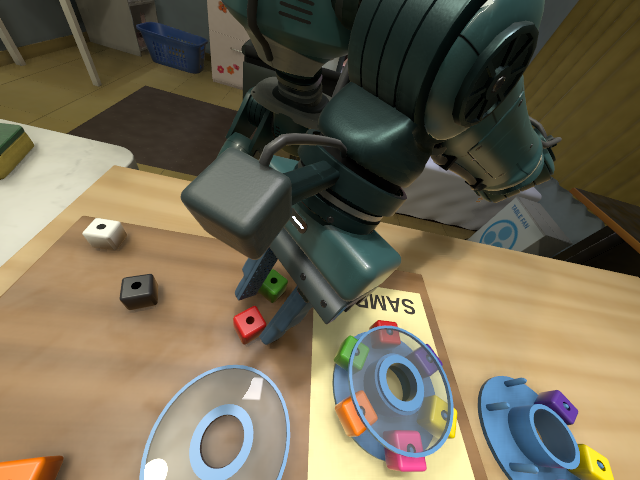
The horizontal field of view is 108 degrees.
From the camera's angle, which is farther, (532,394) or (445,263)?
(445,263)

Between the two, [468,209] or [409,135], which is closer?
[409,135]

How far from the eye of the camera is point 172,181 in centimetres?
34.4

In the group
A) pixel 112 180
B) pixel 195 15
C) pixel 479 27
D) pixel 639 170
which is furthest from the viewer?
pixel 195 15

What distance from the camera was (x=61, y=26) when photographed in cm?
204.3

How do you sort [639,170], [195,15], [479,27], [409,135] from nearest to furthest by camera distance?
[479,27] → [409,135] → [639,170] → [195,15]

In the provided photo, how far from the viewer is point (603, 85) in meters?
1.433

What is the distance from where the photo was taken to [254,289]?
219 mm

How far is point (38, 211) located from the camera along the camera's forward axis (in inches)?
11.91

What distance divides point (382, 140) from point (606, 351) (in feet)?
1.740

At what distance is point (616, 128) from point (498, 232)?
840 millimetres

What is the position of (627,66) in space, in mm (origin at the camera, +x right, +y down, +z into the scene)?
(1782, -1005, 1339)

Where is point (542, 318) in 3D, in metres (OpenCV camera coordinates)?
(0.351, 0.124, 0.364)

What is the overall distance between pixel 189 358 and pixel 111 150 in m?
0.418

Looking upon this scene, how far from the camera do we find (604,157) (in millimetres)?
1373

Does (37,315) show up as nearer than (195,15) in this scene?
Yes

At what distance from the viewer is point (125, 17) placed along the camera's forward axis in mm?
2188

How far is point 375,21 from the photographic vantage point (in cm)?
9.5

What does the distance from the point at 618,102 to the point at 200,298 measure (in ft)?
7.816

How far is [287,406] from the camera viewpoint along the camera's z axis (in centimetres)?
20.0

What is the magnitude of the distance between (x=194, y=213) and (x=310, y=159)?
67 mm

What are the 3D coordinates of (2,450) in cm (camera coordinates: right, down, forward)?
(-20.2, 13.4, 14.7)
